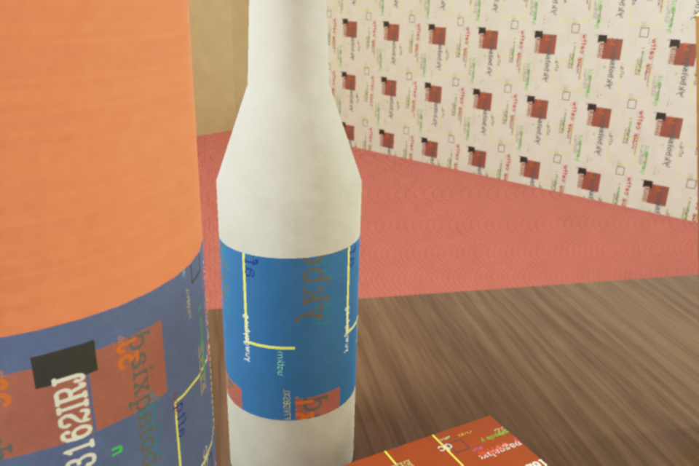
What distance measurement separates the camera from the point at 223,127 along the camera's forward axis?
405.6 centimetres

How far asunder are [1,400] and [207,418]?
0.058 meters

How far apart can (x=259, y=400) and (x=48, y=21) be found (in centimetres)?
20.3

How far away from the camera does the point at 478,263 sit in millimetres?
2186

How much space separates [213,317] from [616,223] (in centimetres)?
244.8

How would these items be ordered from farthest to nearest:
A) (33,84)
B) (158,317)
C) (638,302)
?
(638,302) → (158,317) → (33,84)

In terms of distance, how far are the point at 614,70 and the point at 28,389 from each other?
2919 millimetres

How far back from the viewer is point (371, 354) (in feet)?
1.334

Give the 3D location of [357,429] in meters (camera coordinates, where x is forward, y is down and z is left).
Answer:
(0.337, 0.101, -0.004)

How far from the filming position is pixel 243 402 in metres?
0.283

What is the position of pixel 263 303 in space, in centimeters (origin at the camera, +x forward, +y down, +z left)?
(26.0, 2.8, 3.4)

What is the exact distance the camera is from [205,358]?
162 millimetres

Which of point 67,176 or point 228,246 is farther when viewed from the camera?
point 228,246

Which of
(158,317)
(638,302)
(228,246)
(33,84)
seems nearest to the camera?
(33,84)

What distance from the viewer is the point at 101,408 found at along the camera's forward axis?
129mm

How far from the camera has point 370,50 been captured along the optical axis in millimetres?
3501

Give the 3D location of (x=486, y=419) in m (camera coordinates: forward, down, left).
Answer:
(0.305, 0.087, -0.064)

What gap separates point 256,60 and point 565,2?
284.5 centimetres

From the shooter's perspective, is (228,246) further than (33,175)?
Yes

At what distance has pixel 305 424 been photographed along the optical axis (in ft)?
0.919

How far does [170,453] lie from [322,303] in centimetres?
12.1

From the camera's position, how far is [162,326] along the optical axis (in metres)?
0.137
